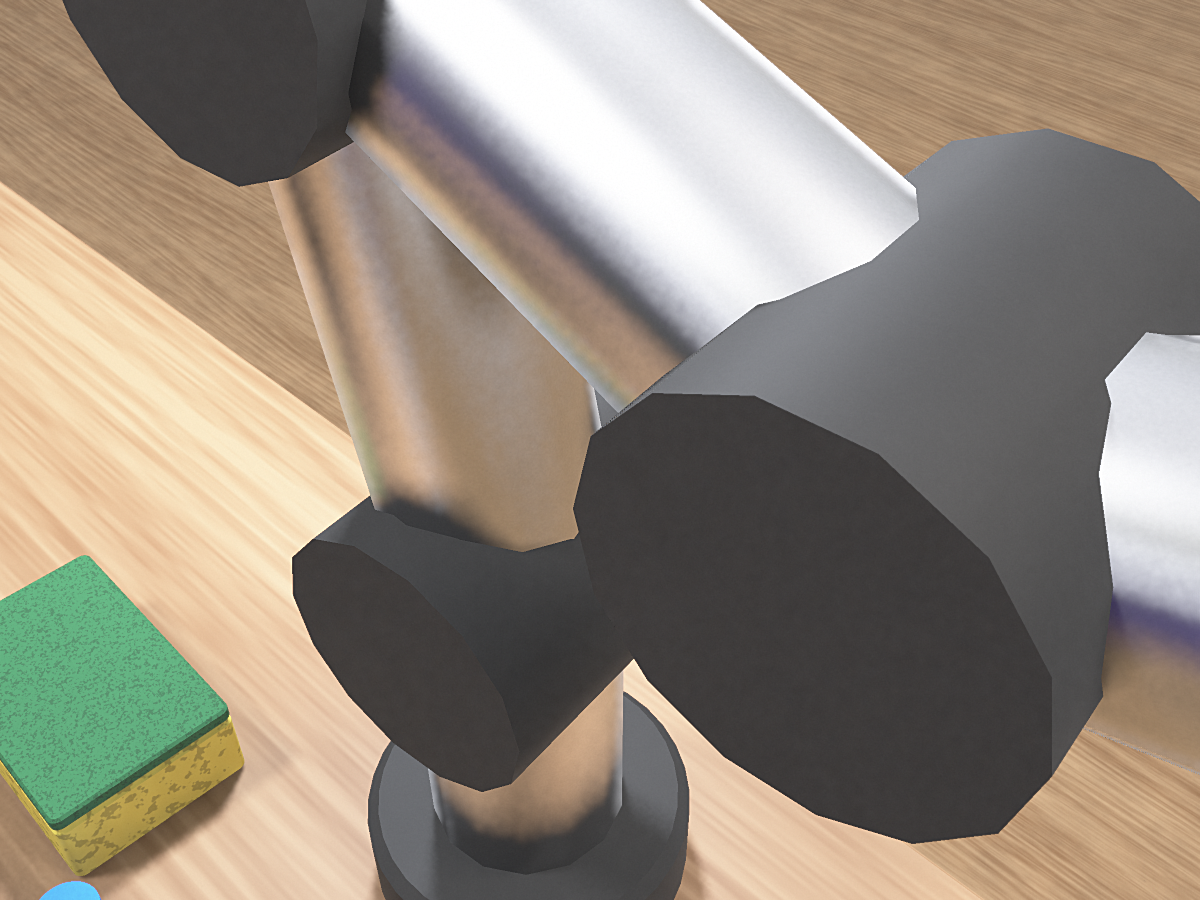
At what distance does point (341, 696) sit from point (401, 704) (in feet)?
0.540

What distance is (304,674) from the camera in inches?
20.31

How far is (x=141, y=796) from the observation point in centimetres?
45.1

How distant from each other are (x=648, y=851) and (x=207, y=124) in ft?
0.872

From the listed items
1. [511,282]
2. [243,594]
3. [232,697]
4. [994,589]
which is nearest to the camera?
[994,589]

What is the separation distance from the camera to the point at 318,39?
0.726 ft

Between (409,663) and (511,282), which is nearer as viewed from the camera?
(511,282)

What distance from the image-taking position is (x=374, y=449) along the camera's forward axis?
1.028ft

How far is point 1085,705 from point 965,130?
8.724ft

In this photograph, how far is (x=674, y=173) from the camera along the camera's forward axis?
20.5 cm

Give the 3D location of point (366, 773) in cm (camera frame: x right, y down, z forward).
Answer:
(-8.5, 11.7, 48.3)

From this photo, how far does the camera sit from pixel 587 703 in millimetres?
350

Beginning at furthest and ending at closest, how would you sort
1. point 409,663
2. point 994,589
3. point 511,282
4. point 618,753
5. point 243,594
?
point 243,594
point 618,753
point 409,663
point 511,282
point 994,589

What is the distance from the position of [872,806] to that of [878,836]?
0.276 m

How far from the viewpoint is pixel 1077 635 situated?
0.169m

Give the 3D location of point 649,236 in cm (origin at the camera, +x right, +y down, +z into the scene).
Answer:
(0.8, -3.3, 20.6)

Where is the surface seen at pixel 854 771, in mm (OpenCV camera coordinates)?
(39, 49, 202)

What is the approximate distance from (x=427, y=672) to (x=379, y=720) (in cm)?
4.6

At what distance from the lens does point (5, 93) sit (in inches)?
110.07

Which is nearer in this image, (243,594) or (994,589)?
(994,589)

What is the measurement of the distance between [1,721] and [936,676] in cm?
38.0

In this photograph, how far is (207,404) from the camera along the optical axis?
634 mm
